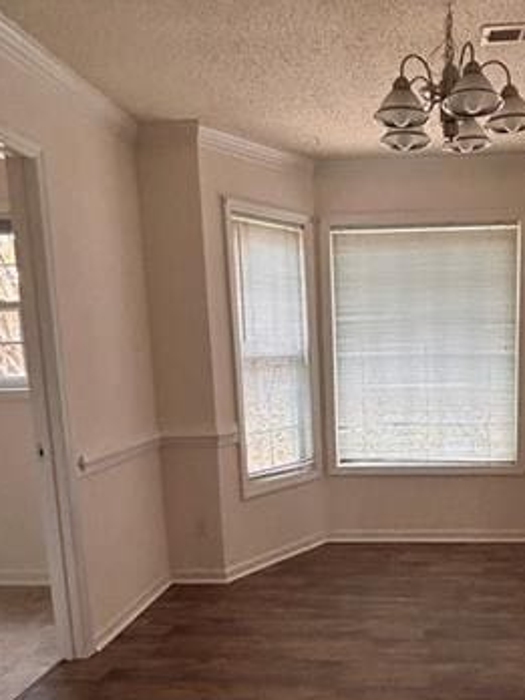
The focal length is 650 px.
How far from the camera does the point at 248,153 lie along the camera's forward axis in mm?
4209

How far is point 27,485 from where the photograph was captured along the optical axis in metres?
4.18

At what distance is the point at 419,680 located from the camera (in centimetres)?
247

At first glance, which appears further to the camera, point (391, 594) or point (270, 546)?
point (270, 546)

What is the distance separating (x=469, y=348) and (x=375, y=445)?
95 cm

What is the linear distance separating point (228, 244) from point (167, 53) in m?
1.22

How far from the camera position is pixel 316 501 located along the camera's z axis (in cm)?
450

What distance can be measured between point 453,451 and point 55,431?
2611 millimetres

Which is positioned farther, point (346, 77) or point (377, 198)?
point (377, 198)

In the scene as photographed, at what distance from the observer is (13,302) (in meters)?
4.30

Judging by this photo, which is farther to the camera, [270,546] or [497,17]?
[270,546]

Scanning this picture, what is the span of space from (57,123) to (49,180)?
29 centimetres

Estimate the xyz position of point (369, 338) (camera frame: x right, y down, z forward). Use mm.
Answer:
(759, -57, 4489)

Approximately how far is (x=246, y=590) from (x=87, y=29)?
110 inches

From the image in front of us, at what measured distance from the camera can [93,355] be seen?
3.37 metres

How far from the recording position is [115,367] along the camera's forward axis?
3.58 m

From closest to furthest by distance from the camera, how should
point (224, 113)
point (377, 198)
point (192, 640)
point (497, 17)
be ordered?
point (497, 17), point (192, 640), point (224, 113), point (377, 198)

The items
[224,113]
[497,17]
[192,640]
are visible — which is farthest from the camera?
[224,113]

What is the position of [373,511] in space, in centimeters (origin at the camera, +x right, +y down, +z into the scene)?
(80, 117, 446)

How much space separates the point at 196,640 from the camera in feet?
10.2

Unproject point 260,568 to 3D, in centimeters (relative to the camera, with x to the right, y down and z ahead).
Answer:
(0, 141, 406)

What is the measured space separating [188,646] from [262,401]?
1.66m

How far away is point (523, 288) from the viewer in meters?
4.18
